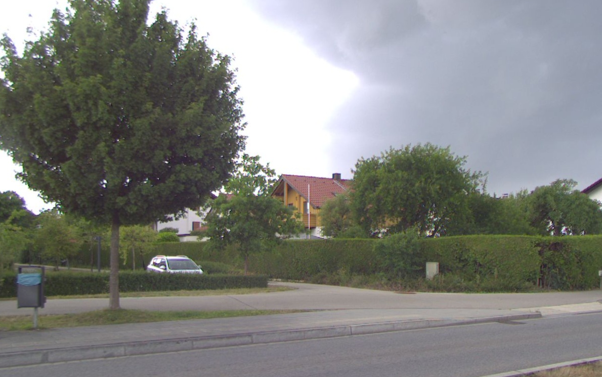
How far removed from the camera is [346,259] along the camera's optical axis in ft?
78.4

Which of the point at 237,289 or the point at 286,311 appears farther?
the point at 237,289

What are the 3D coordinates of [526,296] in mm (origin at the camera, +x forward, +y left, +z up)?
(15536, -6898, -3189)

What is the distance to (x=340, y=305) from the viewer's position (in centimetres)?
1216

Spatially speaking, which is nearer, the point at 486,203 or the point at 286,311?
the point at 286,311

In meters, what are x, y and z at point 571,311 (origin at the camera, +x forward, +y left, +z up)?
(12.80, -6.83, -3.00)

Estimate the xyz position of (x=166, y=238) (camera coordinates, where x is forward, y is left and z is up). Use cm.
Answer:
(3579, 988, -352)

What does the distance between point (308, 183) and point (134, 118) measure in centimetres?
3386

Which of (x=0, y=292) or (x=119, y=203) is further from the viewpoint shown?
(x=0, y=292)

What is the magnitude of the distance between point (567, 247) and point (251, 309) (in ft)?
43.6

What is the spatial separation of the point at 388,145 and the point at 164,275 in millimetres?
13429

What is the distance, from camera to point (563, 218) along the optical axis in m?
29.8

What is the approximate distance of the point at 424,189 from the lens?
2351cm

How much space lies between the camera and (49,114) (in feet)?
28.5

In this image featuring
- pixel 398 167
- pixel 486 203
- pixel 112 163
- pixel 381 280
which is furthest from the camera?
pixel 486 203

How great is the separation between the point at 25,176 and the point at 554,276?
58.7ft

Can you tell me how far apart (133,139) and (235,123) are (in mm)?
2096

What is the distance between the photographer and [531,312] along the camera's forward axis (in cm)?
1252

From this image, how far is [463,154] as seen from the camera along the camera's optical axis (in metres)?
24.3

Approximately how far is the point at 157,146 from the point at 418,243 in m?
14.5

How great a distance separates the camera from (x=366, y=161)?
25.3 metres

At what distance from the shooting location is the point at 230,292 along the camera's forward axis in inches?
580

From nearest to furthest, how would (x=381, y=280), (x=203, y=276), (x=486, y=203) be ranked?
(x=203, y=276), (x=381, y=280), (x=486, y=203)
